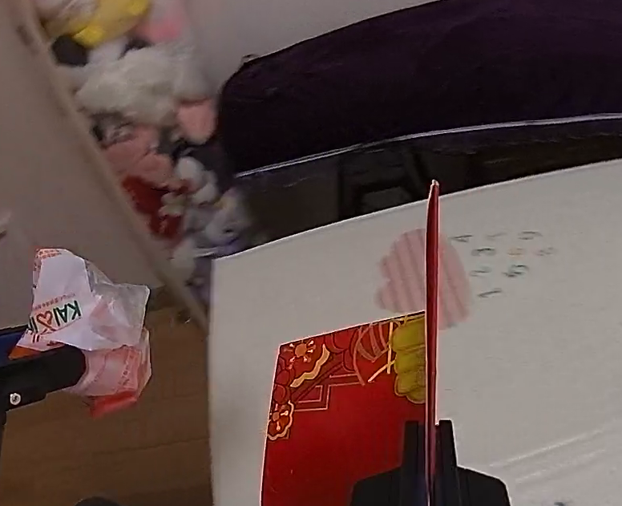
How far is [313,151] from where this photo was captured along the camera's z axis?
2.333 ft

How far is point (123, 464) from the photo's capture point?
1084 mm

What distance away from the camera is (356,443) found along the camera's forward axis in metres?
0.180

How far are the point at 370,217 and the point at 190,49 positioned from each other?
38.8cm

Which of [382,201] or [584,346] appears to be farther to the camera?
[382,201]

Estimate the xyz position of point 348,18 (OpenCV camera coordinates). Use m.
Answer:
(0.047, -0.421, 0.814)

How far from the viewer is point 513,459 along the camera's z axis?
396mm

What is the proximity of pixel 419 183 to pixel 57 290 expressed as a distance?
1.885 feet

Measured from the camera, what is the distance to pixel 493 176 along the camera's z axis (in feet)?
2.357

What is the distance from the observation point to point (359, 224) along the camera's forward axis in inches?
26.02

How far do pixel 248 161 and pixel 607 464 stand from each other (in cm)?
62.0

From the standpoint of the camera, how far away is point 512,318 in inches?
19.47

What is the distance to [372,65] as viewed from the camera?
694 millimetres

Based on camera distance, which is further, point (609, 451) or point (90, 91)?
point (90, 91)

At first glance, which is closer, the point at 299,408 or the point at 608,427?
the point at 299,408

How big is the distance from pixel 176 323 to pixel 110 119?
762mm

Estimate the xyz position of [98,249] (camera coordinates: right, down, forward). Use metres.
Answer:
(-0.565, -0.022, 1.220)
